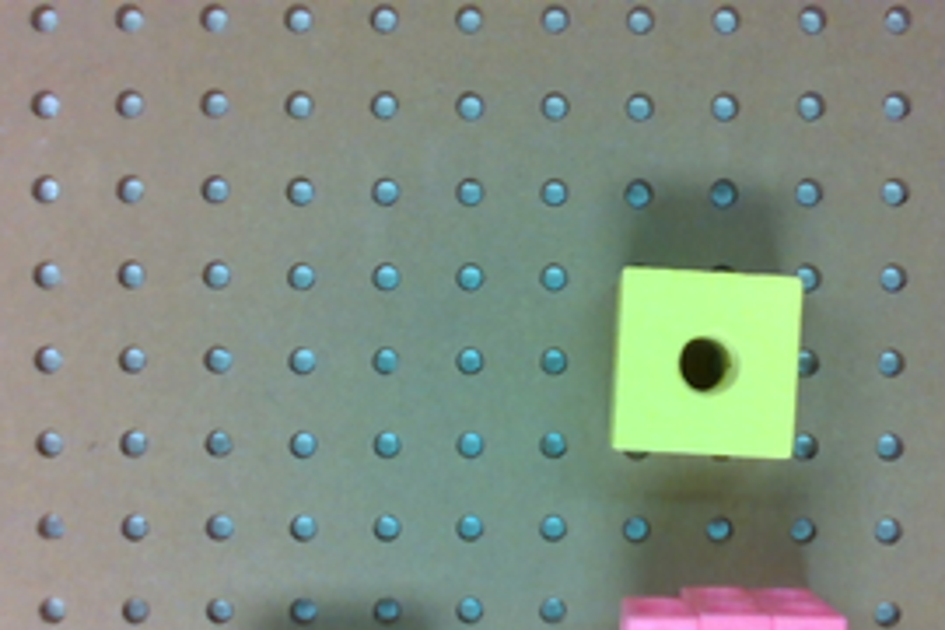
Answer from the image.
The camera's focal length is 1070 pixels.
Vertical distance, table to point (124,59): 0 mm
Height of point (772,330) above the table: 32 mm
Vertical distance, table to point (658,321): 32 mm
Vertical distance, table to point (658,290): 32 mm
